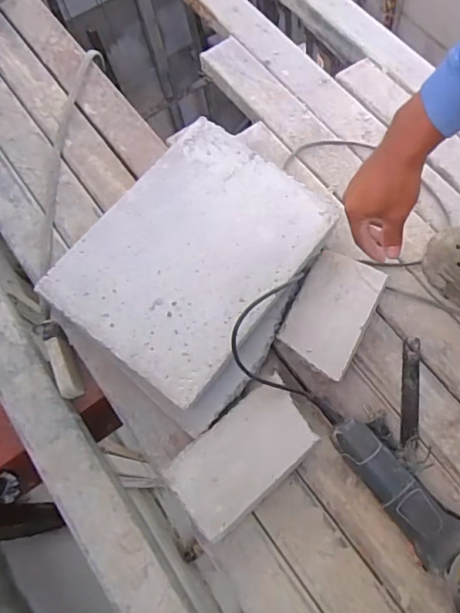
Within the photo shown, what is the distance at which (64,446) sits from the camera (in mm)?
698

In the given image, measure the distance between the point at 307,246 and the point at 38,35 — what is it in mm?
765

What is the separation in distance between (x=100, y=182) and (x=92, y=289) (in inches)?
11.10

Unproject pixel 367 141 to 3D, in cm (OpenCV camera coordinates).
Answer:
(24.0, -28.7, 81.8)

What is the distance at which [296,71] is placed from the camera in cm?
89.3

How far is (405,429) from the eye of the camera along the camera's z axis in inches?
25.41

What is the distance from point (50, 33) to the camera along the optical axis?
100.2 centimetres

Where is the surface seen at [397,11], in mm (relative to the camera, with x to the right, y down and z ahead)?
(794, -1401, 2219)

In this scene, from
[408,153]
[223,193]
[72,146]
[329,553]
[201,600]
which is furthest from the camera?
[201,600]

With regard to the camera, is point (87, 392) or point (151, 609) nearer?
point (151, 609)

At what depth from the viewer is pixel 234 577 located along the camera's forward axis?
0.609 m

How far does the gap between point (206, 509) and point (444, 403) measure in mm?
359

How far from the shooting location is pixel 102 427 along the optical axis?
0.971 meters

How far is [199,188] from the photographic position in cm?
69.6

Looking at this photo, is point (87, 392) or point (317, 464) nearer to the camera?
point (317, 464)

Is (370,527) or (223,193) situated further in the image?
(223,193)

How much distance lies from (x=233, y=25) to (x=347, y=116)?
31.6cm

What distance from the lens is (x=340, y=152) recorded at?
32.12 inches

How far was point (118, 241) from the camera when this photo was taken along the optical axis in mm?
673

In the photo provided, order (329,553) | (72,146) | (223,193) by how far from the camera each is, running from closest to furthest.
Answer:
(329,553), (223,193), (72,146)

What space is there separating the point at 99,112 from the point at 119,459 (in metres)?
1.243

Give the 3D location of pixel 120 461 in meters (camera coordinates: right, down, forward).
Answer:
(-0.387, 0.551, 1.748)

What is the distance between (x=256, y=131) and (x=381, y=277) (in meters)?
0.368
